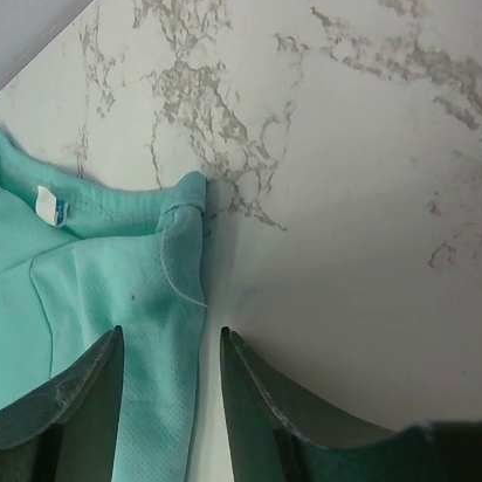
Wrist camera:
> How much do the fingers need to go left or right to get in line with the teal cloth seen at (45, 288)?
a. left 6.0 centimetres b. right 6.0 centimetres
a. left 6.0 centimetres
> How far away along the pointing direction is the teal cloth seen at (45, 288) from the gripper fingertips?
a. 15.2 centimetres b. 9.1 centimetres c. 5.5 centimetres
c. 5.5 centimetres
